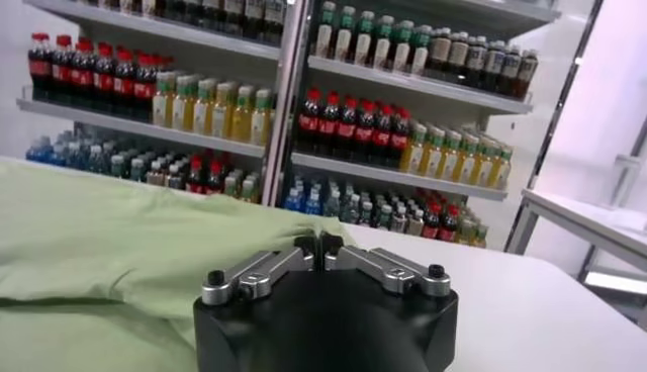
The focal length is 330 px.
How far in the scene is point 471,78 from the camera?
1269 millimetres

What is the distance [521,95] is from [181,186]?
4.522ft

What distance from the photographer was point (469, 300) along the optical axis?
1.147 ft

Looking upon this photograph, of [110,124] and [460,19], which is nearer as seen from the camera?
[110,124]

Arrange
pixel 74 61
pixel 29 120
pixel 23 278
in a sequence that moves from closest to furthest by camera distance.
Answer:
pixel 23 278 → pixel 74 61 → pixel 29 120

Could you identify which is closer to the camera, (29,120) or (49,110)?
(49,110)

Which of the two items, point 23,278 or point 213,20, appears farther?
point 213,20

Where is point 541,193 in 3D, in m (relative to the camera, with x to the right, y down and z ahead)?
(0.727, 0.021, 1.116)

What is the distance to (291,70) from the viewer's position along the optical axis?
108.6 centimetres

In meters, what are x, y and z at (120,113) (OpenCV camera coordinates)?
(-0.762, -0.272, 1.214)

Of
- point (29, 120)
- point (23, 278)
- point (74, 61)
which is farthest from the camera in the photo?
point (29, 120)

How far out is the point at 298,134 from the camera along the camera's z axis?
1.250m

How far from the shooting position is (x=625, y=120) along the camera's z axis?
189.3 cm

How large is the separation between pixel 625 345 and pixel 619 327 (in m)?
0.038

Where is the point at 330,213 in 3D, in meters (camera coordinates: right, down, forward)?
(0.012, 0.105, 1.327)

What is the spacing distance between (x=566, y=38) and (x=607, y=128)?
1078 millimetres

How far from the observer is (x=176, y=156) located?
4.687 ft

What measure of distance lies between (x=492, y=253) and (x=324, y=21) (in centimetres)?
101.9

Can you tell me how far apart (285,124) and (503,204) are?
949mm

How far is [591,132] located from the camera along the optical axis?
75.18 inches

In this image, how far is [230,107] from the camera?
4.102 feet

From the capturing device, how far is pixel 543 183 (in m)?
1.980

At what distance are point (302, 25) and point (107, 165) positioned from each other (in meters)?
0.900
